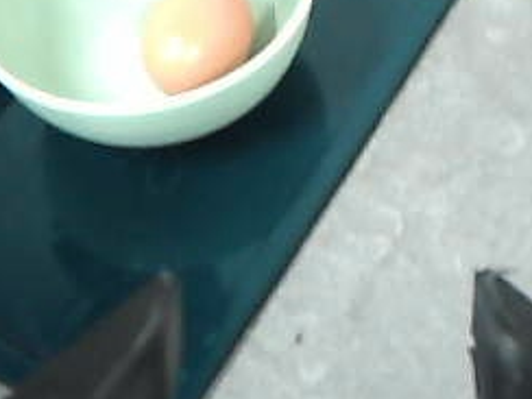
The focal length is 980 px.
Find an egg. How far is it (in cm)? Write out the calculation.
Pixel: (199, 27)
Edges: (142, 50), (252, 14)
Size in the image = sqrt((252 - 142)^2 + (50 - 14)^2) = 116 px
Physical size ≈ 4.6 cm
Depth = focal length * physical size / size in the image = 980 * 4.6 / 116 = 38.9 cm
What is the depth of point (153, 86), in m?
0.41
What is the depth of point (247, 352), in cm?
34.5
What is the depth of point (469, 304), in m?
0.35
